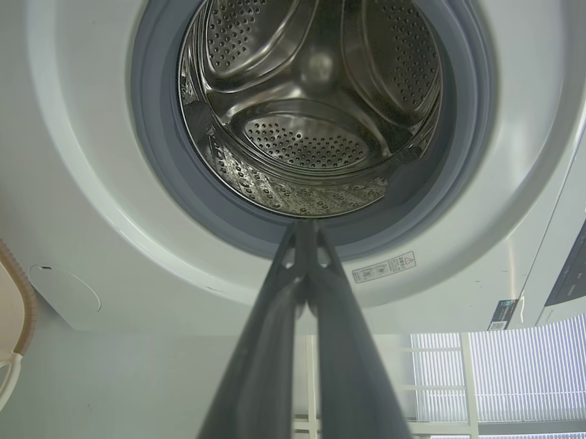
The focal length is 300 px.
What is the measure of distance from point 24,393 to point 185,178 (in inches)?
18.26

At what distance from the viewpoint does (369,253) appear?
375 mm

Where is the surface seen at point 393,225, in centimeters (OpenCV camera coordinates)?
(11.7, 0.8, 34.7)

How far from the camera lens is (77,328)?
541 millimetres

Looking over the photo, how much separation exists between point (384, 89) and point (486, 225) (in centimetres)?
40.0

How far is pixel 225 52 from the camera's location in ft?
2.025

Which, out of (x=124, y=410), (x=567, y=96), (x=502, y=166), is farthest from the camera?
(x=124, y=410)

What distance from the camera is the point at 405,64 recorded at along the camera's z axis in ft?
1.865

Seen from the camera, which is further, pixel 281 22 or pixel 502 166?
pixel 281 22

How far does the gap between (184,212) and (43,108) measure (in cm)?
17.0

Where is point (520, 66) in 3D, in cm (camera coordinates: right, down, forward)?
(19.2, -13.0, 23.3)

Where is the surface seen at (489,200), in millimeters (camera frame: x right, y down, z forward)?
(210, -20, 308)

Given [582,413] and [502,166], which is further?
[582,413]

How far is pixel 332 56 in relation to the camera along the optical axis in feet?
1.929

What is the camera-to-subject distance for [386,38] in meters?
0.550

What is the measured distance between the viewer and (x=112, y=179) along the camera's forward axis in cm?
35.7

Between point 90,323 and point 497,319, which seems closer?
point 497,319

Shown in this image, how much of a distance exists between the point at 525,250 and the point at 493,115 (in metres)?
0.166

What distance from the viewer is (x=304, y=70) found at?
0.613 m

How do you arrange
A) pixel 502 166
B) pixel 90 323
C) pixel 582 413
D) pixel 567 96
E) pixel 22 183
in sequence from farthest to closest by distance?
pixel 582 413 > pixel 90 323 > pixel 22 183 > pixel 502 166 > pixel 567 96

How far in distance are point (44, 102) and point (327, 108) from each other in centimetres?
50.3

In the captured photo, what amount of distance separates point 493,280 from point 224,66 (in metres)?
0.626

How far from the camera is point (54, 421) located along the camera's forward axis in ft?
1.724
